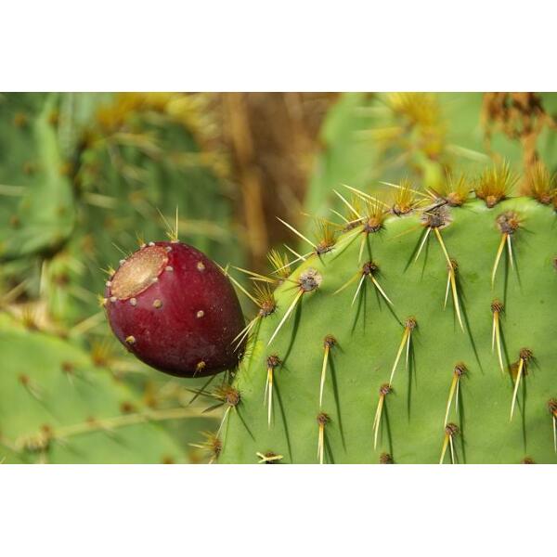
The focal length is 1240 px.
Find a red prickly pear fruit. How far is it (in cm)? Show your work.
Position in the image: (175, 310)
Opposite edges: (122, 262), (235, 364)
Apparent size = sqrt((235 - 122)^2 + (364 - 262)^2) = 152 px
Real size: about 5.6 cm
Distance = focal length * real size / apparent size = 1240 * 5.6 / 152 = 45.7 cm
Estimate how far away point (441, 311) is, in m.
0.466
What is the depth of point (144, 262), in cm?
45.0
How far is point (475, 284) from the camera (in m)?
0.462
